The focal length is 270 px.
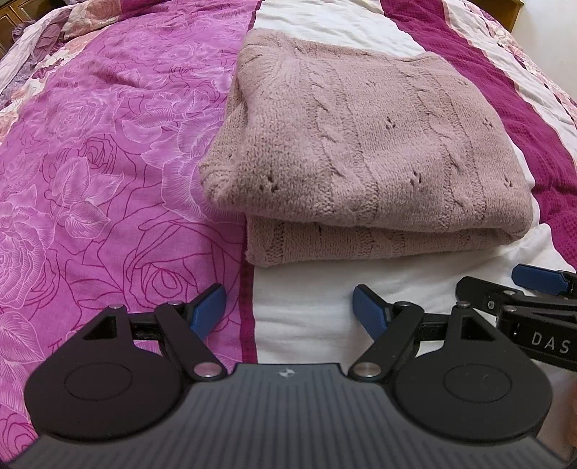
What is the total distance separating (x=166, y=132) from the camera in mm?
201

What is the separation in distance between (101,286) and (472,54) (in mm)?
617

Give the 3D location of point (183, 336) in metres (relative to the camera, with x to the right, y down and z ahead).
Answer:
(-0.032, 0.034, 0.073)

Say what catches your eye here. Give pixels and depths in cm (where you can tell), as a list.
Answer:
- pink rose-print panel (90, 162): 18.5 cm
- dusty-pink cable-knit sweater (364, 152)

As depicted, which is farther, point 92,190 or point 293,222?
point 92,190

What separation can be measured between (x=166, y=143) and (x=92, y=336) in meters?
0.17

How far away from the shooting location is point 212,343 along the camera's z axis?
0.431 feet

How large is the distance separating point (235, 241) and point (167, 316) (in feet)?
0.26

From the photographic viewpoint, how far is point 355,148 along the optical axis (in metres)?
0.14

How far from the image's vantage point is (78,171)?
0.18 m

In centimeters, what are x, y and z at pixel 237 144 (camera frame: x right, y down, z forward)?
(-2.5, -4.0, 12.6)

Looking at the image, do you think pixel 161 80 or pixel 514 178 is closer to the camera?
pixel 514 178

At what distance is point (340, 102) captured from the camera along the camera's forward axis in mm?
151

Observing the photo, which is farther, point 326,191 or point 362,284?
point 362,284

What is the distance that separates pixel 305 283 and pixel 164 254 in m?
0.09

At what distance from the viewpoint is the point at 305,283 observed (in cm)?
14.7

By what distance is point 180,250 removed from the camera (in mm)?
157

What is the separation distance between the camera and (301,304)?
14.1 centimetres
